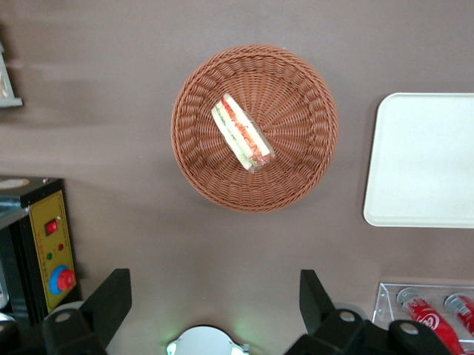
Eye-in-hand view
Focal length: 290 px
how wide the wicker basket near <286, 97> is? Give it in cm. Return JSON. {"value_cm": 28.8}
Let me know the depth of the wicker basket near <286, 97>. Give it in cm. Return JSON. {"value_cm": 52.3}
